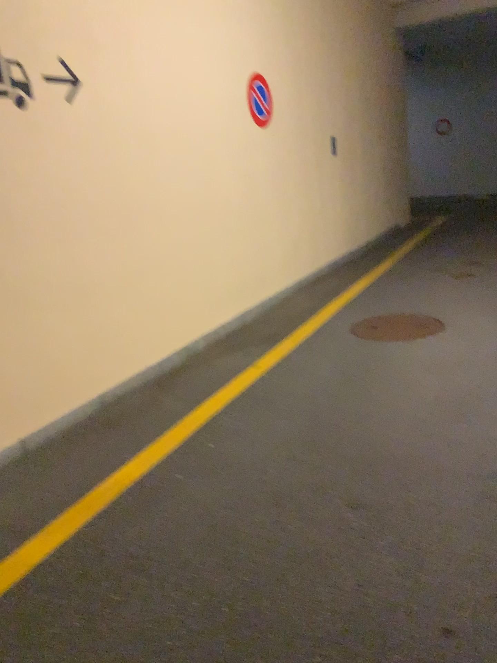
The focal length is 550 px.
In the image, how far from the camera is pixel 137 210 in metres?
3.97

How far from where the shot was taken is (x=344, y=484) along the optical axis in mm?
2508

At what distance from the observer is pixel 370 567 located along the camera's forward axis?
1.97 metres

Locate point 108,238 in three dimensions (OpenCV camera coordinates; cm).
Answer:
(-94, -58, 373)

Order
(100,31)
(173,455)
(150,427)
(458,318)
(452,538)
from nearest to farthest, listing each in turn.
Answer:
1. (452,538)
2. (173,455)
3. (150,427)
4. (100,31)
5. (458,318)

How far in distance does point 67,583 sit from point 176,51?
380 centimetres

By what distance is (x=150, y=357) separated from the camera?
4180 mm

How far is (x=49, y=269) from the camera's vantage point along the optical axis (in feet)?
10.8

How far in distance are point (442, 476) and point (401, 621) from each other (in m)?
0.89

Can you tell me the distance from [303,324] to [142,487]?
8.68 feet

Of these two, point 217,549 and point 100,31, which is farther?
point 100,31

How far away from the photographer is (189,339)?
4.59 meters

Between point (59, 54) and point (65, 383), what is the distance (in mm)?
1997

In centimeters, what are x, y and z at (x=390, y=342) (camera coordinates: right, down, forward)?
(113, 14, 433)

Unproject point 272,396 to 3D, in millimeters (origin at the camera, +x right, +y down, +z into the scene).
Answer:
(160, 471, 3592)

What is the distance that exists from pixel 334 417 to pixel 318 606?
4.69 feet

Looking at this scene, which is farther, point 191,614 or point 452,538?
point 452,538

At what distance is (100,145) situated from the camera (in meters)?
3.63

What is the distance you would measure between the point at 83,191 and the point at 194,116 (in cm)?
147

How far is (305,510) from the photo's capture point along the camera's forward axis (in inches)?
92.7

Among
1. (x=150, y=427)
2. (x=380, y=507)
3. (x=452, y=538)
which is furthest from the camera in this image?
(x=150, y=427)

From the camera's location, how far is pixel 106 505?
2.56 m

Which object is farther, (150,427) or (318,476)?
(150,427)
